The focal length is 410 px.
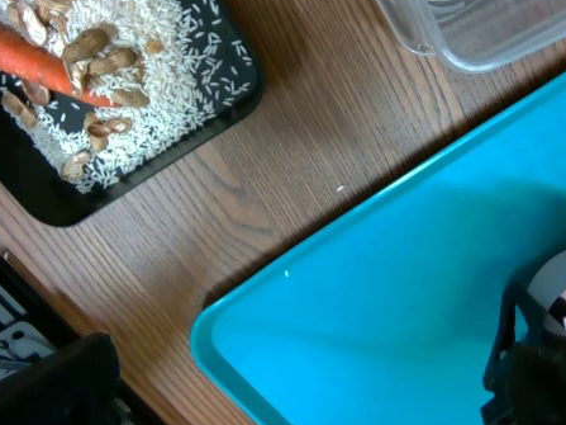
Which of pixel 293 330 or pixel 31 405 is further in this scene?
pixel 293 330

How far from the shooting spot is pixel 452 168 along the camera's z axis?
0.29 m

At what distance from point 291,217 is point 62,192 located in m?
0.17

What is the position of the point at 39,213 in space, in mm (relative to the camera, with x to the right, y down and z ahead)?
(-173, 1, 307)

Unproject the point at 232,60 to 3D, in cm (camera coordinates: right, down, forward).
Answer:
(-3.3, -10.0, 27.3)

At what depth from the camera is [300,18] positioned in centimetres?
26.5

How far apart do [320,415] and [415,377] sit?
0.10 metres

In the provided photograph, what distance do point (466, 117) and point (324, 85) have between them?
101 mm

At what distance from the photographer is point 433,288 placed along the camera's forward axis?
0.32 metres

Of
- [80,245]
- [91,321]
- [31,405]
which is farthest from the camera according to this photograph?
[91,321]

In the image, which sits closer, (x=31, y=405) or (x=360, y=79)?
(x=31, y=405)

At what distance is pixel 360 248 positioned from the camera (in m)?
0.32

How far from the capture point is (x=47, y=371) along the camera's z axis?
7.6 cm

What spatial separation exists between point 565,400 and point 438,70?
0.24 metres

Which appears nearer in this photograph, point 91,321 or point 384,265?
point 384,265

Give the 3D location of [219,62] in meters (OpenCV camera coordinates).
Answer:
(-0.041, -0.099, 0.274)

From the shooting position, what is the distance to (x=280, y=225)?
319 mm

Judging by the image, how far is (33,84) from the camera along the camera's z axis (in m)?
0.29

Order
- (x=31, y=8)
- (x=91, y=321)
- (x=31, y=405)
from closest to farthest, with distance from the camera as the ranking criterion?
(x=31, y=405) → (x=31, y=8) → (x=91, y=321)

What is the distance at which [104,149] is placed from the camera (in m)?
0.30

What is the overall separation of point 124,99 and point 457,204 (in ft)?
0.81

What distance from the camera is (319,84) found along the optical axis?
10.95 inches

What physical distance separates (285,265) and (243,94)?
13.3 centimetres
